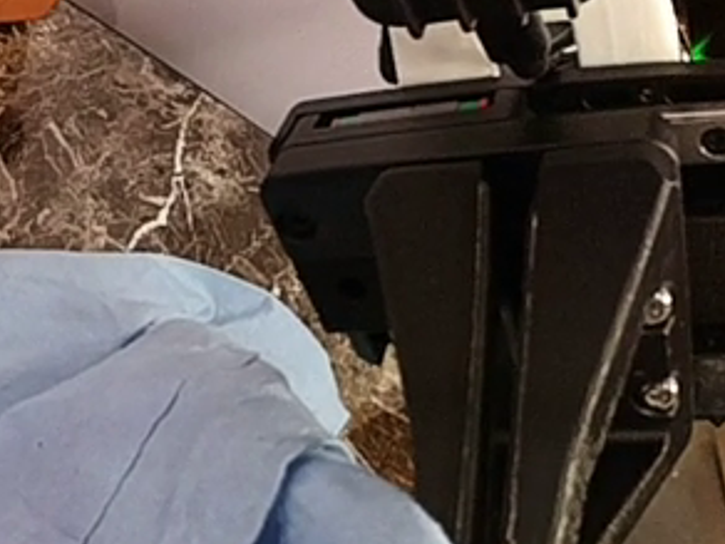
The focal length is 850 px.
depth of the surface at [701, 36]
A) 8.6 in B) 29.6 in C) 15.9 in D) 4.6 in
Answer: A)
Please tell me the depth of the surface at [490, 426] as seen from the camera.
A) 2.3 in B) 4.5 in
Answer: B)
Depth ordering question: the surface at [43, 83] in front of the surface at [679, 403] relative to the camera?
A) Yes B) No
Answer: B)
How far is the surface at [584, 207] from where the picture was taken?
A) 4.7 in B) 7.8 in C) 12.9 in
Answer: A)
